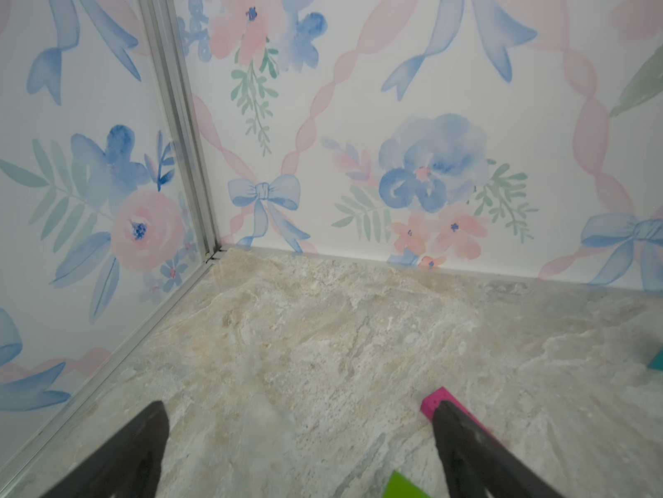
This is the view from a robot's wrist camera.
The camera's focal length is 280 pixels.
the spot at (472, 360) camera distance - 12.6 inches
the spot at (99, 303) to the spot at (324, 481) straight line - 13.3 inches
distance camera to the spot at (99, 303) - 13.1 inches
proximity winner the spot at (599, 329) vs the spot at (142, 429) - the spot at (142, 429)
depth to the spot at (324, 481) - 8.6 inches
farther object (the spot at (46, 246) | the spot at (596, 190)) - the spot at (596, 190)
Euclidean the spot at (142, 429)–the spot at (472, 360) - 12.9 inches
